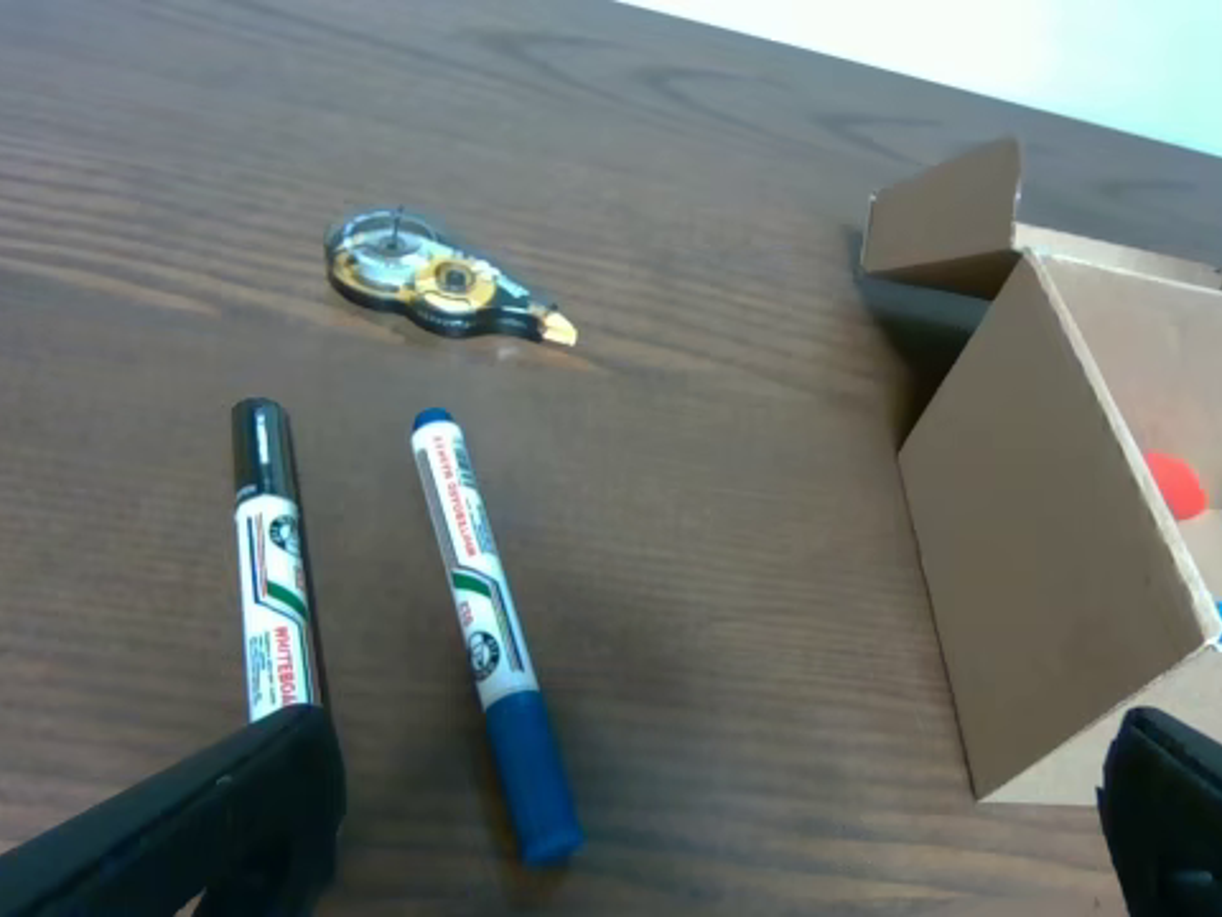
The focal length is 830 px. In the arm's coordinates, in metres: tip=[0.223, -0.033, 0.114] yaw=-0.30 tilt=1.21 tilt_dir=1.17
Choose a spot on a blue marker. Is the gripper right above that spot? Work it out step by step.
Blue marker: at (492, 632)
Going straight down, the gripper lands: below the picture
Offset right in the picture ≈ -0.030 m
Offset up in the picture ≈ 0.072 m
Picture right, in the arm's axes = (cos(yaw), sin(yaw)) = (cos(-0.30), sin(-0.30)) = (0.955, -0.296)
Picture up, in the arm's axes = (-sin(yaw), cos(yaw)) = (0.296, 0.955)
Move = offset right · picture right + offset up · picture up = -0.030 · (0.955, -0.296) + 0.072 · (0.296, 0.955) = (-0.007, 0.078) m
Goal = tip + move = (0.223, -0.033) + (-0.007, 0.078) = (0.216, 0.045) m
Length of the move = √((-0.007)² + 0.078²) = 0.078 m
Lined up (within 0.02 m)? 0.078 ≥ 0.02, so no
